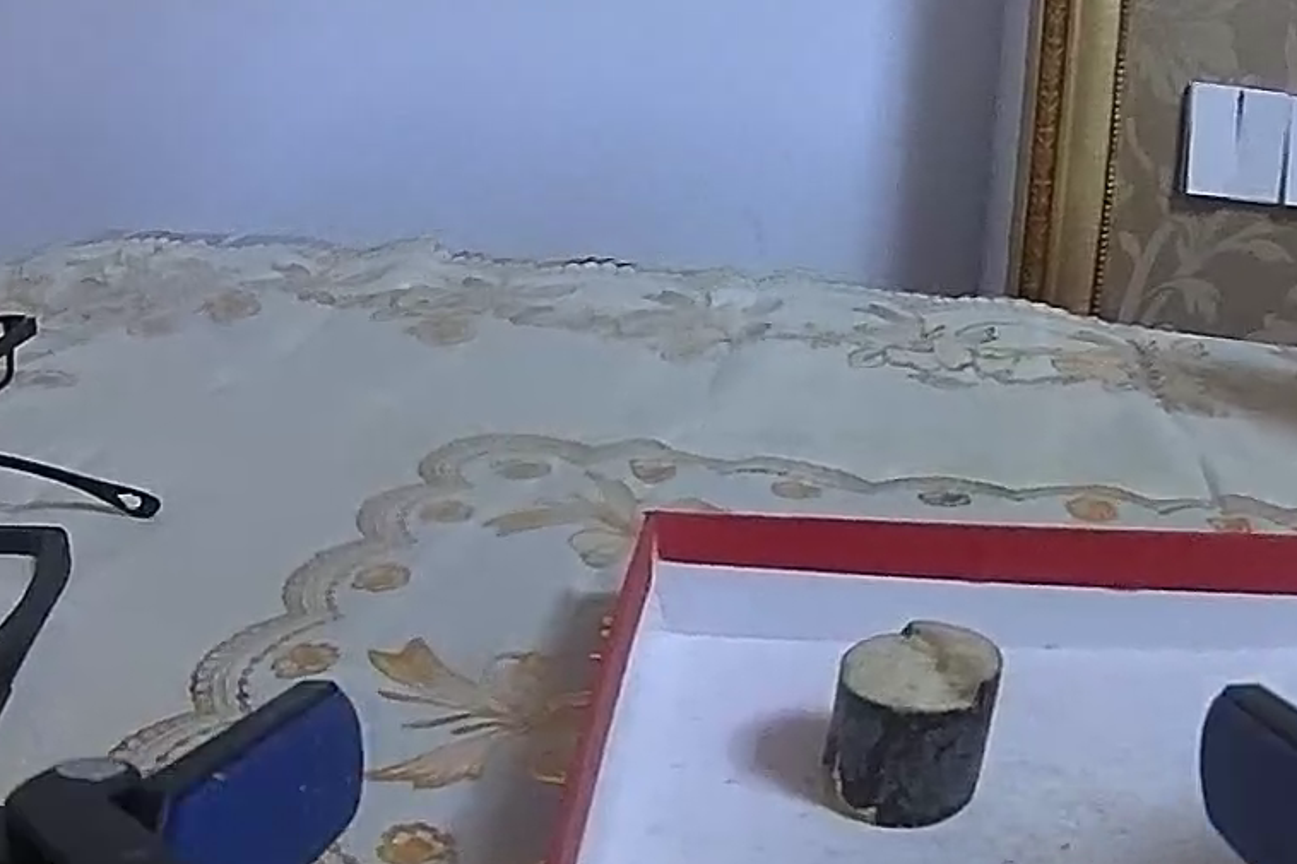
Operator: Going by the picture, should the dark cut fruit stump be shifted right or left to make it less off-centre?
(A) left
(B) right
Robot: (A)
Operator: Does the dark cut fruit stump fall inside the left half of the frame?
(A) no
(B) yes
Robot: (A)
